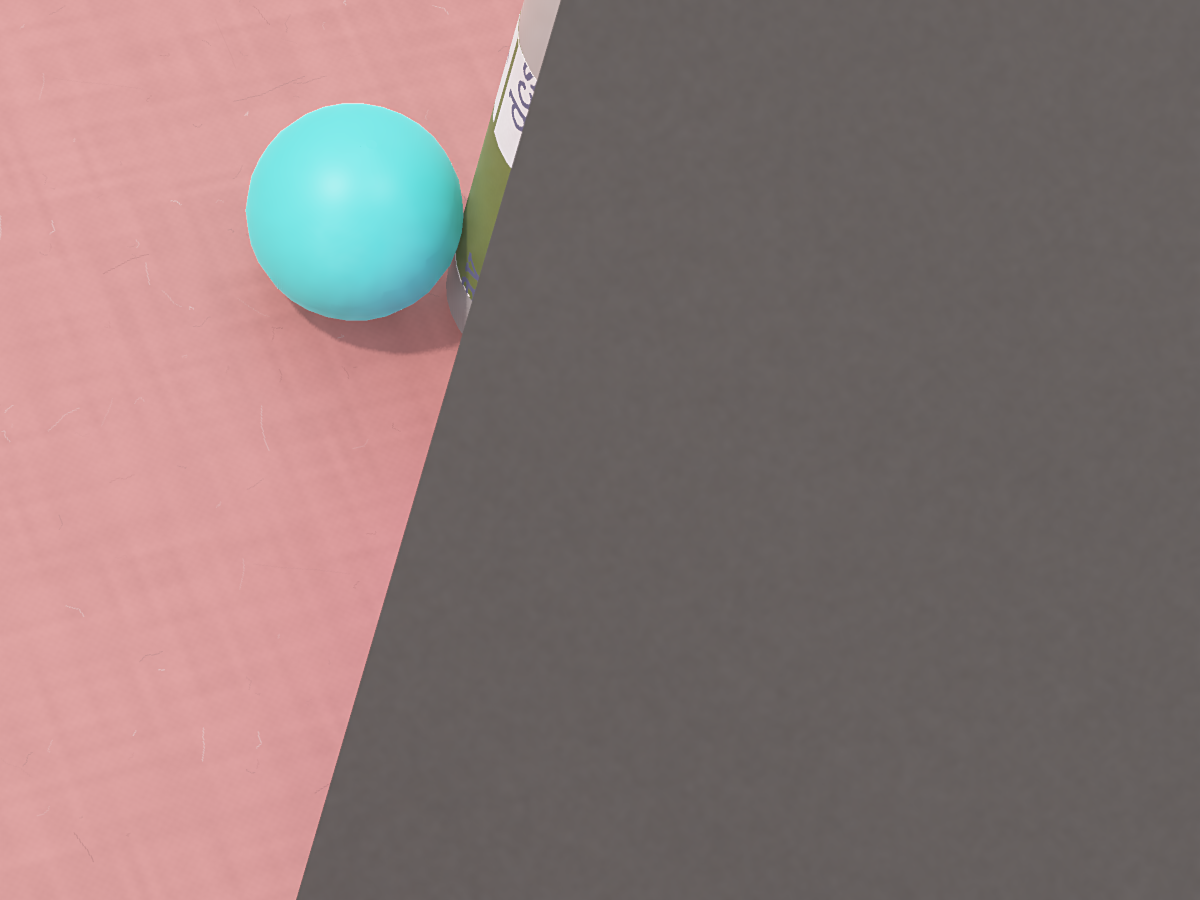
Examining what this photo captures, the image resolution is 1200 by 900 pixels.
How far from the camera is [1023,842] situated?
545 mm

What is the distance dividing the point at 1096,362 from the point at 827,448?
0.06 m

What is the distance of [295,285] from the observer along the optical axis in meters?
0.98

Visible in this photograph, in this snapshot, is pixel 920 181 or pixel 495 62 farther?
pixel 495 62

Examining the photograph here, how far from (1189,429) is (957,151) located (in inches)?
1.76

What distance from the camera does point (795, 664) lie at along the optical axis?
0.56 m

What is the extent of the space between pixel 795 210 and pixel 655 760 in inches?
5.14

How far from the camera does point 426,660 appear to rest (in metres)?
0.63

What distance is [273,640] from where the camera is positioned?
95.0 centimetres

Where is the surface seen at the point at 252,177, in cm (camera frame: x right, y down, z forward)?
(-9.0, -7.1, 98.9)

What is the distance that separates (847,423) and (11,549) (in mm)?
472

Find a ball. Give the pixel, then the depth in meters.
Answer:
(354,211), 0.967 meters

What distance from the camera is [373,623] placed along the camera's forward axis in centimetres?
95.9

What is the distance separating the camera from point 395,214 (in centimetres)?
96.9

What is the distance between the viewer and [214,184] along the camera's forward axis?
3.369 feet

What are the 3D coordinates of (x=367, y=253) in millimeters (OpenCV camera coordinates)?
(-59, -50, 970)

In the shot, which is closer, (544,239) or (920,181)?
(920,181)

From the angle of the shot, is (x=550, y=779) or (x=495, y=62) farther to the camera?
(x=495, y=62)
